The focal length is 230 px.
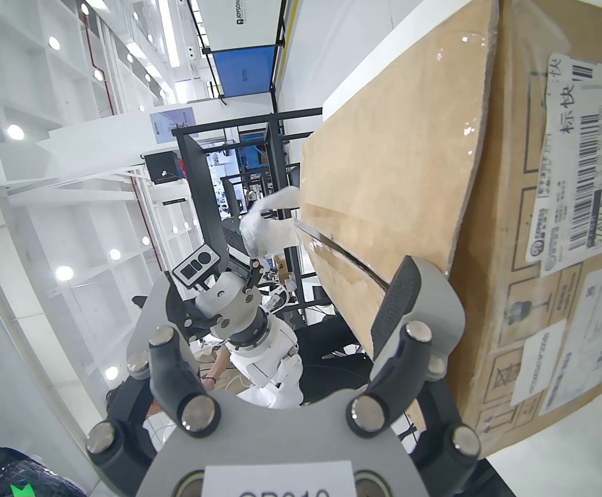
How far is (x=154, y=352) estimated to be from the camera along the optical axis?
67 mm

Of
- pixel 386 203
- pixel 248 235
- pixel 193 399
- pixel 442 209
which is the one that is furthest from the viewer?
pixel 248 235

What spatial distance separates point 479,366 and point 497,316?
0.086ft

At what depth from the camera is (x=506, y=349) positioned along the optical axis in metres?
0.100

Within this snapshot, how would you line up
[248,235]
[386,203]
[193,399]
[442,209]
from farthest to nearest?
[248,235]
[386,203]
[442,209]
[193,399]

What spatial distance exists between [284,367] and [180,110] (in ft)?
12.572

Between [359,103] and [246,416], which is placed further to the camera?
[359,103]

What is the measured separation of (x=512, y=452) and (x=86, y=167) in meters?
4.492

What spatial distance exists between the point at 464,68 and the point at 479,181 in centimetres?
4.4

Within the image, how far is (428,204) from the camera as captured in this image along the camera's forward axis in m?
0.092

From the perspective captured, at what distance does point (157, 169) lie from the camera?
324.1cm

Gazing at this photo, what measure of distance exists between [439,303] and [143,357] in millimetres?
96

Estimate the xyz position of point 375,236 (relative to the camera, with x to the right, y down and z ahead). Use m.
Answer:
(0.048, -0.006, 0.132)

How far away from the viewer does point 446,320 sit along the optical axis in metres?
0.072

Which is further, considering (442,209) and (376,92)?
(376,92)

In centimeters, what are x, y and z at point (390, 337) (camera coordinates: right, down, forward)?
(3.3, 3.0, 7.6)

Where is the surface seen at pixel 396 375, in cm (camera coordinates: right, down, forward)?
(3.0, 3.6, 6.4)

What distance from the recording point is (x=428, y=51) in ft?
0.287

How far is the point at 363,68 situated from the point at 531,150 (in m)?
0.488

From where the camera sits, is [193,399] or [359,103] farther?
[359,103]

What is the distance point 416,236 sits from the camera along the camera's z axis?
0.329 feet

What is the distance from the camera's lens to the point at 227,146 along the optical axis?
1043 millimetres

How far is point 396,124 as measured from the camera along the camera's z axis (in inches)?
4.23
